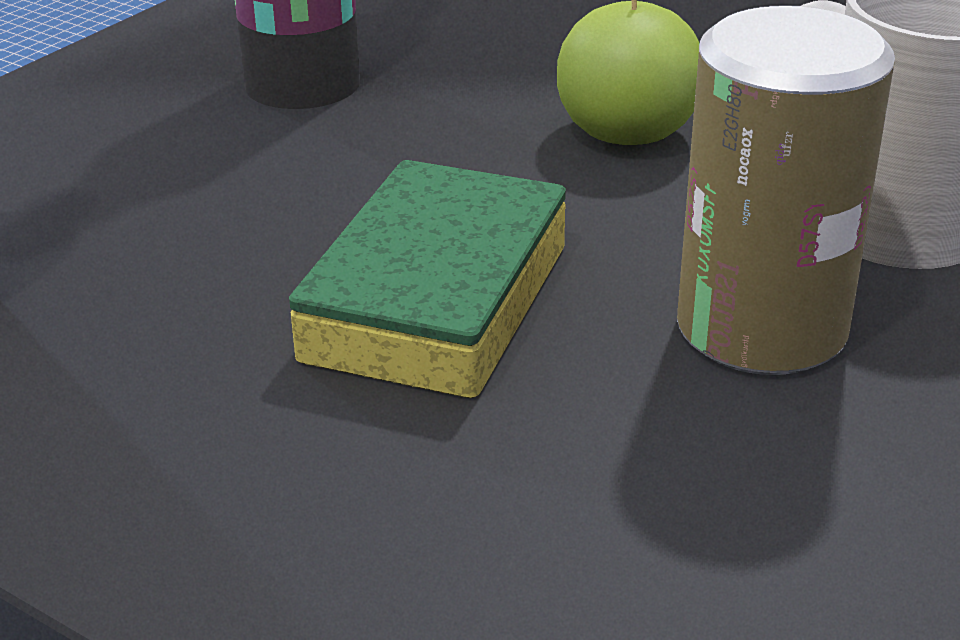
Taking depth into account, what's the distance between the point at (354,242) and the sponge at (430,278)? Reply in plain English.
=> The Euclidean distance from the point at (354,242) to the sponge at (430,278) measures 4.0 cm.
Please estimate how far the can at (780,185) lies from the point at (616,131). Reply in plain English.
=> The point at (616,131) lies at a distance from the can at (780,185) of about 18.5 cm.
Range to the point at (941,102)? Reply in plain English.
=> The range from the camera to the point at (941,102) is 55.2 cm.
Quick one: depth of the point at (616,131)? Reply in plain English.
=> The point at (616,131) has a depth from the camera of 66.2 cm.
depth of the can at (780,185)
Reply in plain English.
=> The depth of the can at (780,185) is 48.6 cm.
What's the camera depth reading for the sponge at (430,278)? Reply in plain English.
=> In camera coordinates, the sponge at (430,278) has a depth of 53.7 cm.
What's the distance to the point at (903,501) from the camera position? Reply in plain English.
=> Relative to the camera, the point at (903,501) sits at a depth of 47.7 cm.
